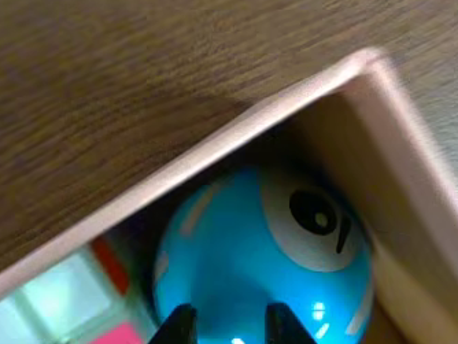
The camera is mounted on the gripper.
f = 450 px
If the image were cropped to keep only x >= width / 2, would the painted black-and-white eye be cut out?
No

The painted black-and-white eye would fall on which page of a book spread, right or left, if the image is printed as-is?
Right

